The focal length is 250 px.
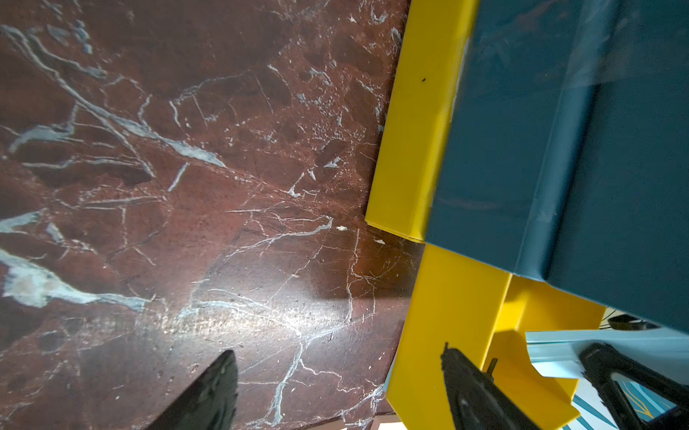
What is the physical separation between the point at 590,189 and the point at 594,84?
4.6cm

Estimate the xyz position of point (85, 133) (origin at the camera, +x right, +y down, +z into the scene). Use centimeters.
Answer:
(-15.1, -4.4, 14.2)

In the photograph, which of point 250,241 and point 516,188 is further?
point 250,241

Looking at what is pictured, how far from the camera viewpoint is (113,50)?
14.3 centimetres

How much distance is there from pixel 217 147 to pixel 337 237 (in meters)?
0.12

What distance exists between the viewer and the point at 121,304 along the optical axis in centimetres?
16.2

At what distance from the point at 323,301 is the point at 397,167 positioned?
135 millimetres

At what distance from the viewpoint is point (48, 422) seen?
0.15m

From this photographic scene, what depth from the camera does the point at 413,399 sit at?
17.7 cm

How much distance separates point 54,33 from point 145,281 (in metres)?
0.14

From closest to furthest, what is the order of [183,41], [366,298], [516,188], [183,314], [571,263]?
[571,263]
[516,188]
[183,41]
[183,314]
[366,298]

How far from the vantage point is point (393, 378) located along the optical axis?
0.20m

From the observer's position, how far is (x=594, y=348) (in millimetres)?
162

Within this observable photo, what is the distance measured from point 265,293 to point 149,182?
113mm

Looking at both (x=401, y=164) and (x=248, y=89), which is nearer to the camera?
(x=248, y=89)

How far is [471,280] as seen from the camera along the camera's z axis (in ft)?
0.49

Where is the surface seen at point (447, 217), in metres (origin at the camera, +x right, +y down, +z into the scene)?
(0.067, 0.001, 0.165)

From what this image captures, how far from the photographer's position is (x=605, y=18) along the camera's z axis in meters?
0.12

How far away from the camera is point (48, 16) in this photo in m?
0.13

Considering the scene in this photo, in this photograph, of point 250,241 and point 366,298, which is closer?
point 250,241

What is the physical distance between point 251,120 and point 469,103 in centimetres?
15.2

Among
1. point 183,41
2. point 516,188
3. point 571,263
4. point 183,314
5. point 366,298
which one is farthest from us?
point 366,298

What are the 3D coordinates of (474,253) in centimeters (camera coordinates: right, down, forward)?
(7.4, 2.1, 14.5)
